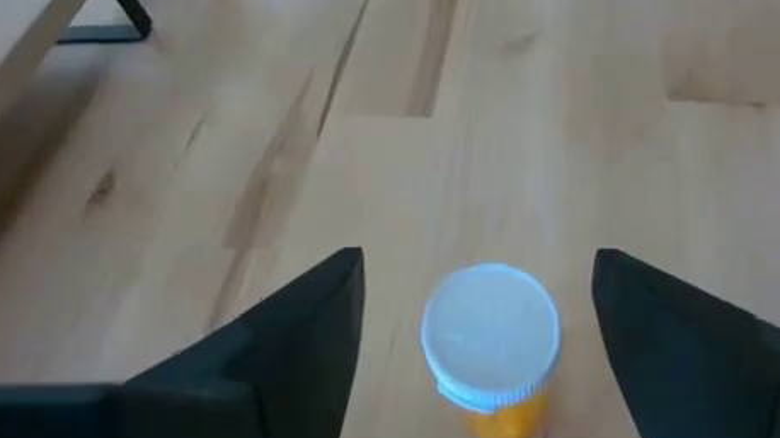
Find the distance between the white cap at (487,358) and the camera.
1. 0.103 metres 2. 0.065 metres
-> 1
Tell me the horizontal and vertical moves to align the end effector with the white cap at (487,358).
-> right 0.001 metres and down 0.012 metres
